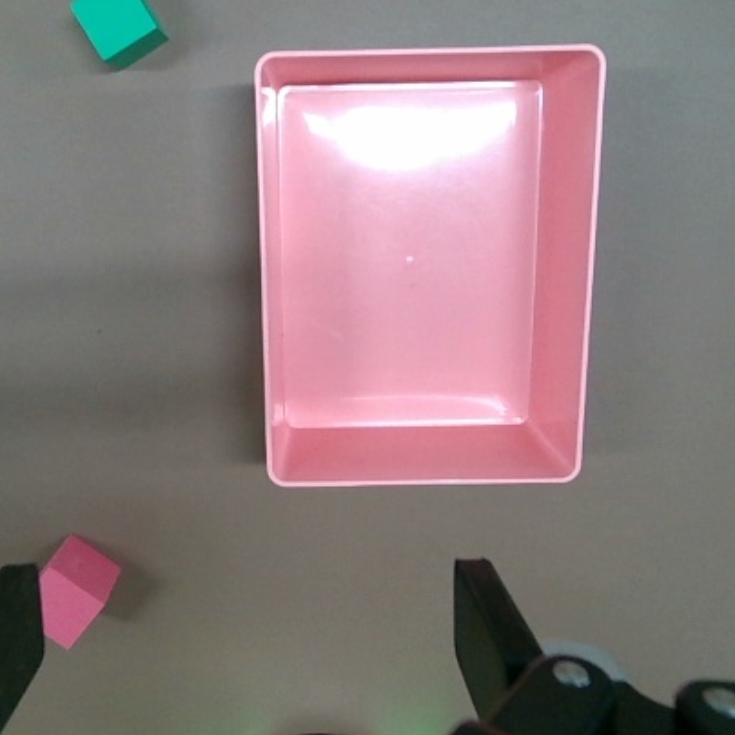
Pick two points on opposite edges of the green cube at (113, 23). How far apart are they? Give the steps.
Actual size ≈ 4.9 cm
Opposite edges: (91, 39), (146, 3)
Size in the image = √((146 - 91)² + (39 - 3)²) = 66 px
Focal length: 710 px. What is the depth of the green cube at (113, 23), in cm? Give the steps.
Depth = focal length · actual size / size in the image = 710 · 4.9 / 66 = 52.7 cm
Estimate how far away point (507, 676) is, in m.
0.113
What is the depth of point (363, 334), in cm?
62.1
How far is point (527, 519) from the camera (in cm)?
65.6
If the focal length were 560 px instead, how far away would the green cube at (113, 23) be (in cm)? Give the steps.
Depth = focal length · actual size / size in the image = 560 · 4.9 / 66 = 41.6 cm
